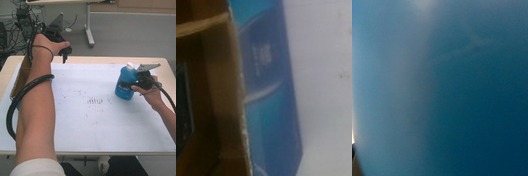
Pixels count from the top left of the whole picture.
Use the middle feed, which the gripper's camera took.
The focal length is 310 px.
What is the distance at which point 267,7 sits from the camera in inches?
9.58

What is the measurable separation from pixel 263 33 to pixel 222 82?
0.136 meters

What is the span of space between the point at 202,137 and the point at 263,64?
0.147 m

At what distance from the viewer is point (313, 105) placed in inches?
13.16

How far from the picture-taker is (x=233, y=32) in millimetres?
166

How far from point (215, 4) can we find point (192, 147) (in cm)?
14.5

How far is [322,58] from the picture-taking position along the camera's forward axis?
31.9 cm

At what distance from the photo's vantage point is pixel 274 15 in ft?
0.889

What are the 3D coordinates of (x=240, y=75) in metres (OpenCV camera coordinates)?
(-0.012, -0.007, 0.172)

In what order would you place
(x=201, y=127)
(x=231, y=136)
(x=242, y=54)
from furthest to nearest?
(x=231, y=136), (x=201, y=127), (x=242, y=54)

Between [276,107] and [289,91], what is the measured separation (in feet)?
0.206

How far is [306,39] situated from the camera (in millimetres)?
318

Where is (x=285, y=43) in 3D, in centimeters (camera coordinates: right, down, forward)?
(2.1, -4.4, 30.7)

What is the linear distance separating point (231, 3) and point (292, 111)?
0.553 feet

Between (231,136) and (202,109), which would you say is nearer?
(202,109)

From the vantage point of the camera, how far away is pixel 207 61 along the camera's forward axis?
1.131 feet

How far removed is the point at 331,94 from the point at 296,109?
4.0cm

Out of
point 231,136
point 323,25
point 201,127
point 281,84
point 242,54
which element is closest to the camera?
point 242,54

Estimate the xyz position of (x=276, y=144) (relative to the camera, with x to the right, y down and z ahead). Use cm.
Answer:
(1.0, 4.2, 23.9)

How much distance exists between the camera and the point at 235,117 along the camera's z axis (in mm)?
356

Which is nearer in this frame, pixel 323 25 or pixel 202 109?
pixel 323 25

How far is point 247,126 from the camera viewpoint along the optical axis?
0.178 m

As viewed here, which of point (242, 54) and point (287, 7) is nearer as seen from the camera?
point (242, 54)
